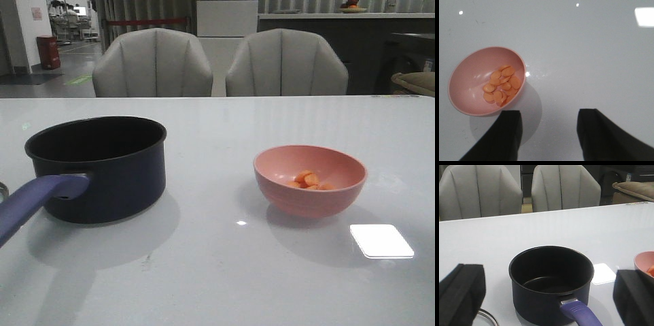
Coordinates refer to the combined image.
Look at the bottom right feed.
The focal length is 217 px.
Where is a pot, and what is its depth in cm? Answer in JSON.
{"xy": [551, 282], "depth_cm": 52.1}
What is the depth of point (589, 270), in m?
0.438
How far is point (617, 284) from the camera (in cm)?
10.0
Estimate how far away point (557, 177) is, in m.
1.444
